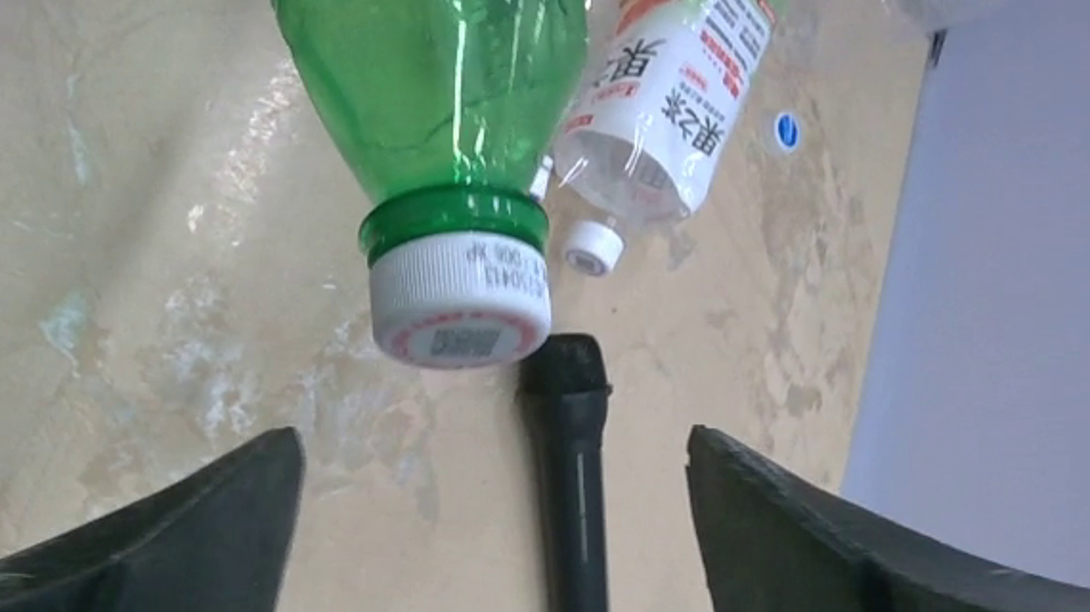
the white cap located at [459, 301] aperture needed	2.8 centimetres.
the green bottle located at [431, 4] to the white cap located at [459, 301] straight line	4.9 centimetres.
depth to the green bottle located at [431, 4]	11.9 centimetres.
